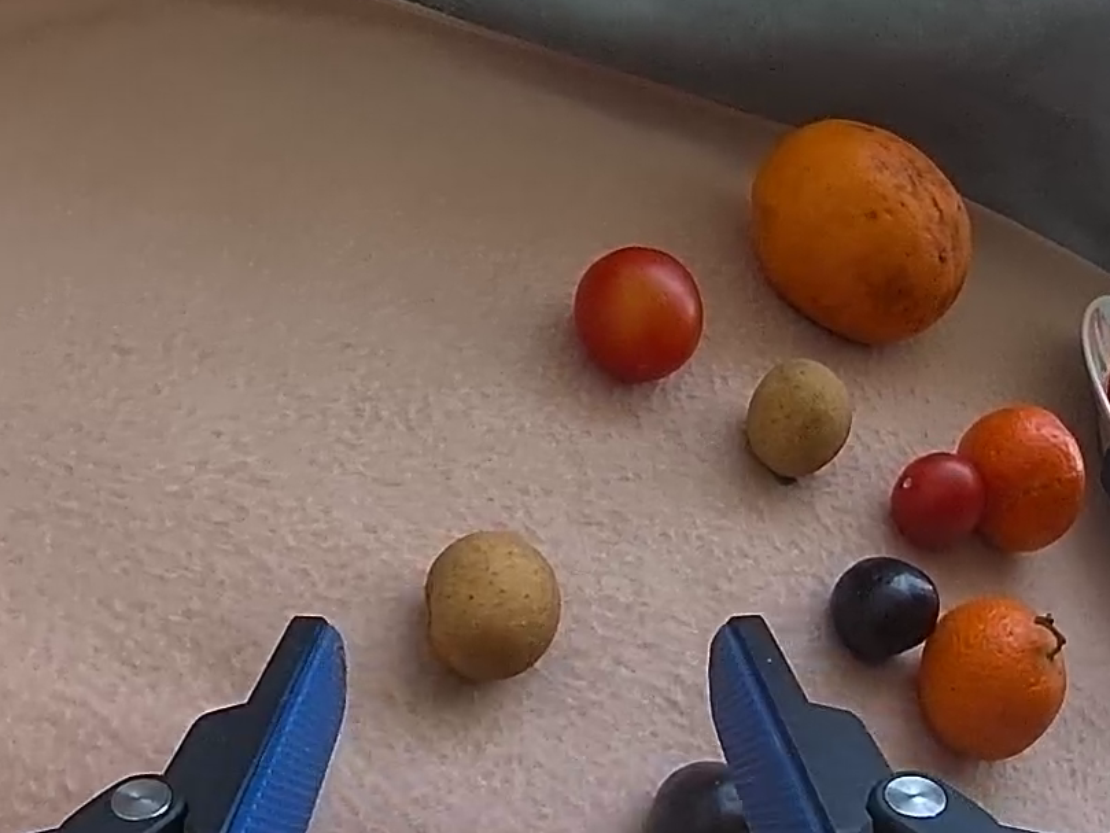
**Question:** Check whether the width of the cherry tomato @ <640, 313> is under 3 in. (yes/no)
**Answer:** Yes.

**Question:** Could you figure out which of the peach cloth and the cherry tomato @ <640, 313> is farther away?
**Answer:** Checking the peach cloth against the cherry tomato @ <640, 313>, the farther from the camera turns out to be the cherry tomato.

